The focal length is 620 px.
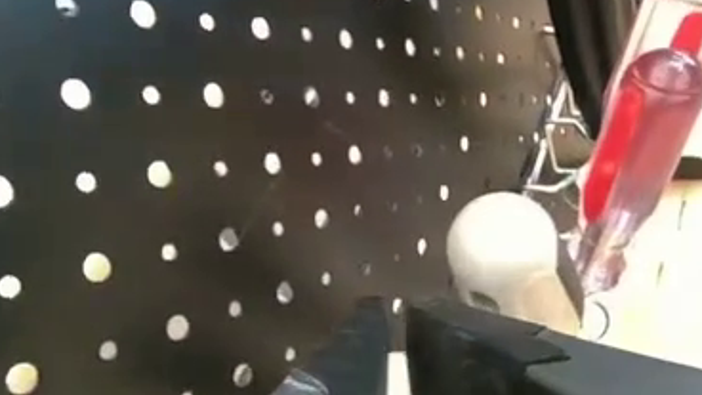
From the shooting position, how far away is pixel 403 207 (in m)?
0.214

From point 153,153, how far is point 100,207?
18mm

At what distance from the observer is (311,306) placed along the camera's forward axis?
0.590ft

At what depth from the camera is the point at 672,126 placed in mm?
177

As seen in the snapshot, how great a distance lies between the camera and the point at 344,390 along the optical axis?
0.224ft

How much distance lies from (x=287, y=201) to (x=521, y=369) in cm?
11.6

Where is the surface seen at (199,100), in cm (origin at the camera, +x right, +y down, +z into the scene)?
(-3.7, -2.4, 15.3)

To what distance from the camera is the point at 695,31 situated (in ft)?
0.549

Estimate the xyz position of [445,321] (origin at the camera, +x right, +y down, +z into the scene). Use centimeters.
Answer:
(1.3, 1.7, 8.7)

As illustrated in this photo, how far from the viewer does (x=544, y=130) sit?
29.9 centimetres

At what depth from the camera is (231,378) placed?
0.158 m

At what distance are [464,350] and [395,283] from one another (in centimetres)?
13.2

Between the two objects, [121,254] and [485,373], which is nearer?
[485,373]

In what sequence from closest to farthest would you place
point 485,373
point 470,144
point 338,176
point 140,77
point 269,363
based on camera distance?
point 485,373 → point 140,77 → point 269,363 → point 338,176 → point 470,144

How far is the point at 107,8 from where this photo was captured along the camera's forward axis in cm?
13.6

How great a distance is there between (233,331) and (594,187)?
123 millimetres

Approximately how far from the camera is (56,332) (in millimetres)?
126

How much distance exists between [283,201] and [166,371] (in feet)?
0.180

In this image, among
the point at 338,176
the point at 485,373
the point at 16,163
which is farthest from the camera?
the point at 338,176

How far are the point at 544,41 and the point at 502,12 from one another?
0.043 metres

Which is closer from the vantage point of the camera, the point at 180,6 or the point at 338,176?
the point at 180,6

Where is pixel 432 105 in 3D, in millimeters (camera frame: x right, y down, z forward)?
(30, -34, 230)

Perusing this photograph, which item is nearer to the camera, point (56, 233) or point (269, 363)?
point (56, 233)
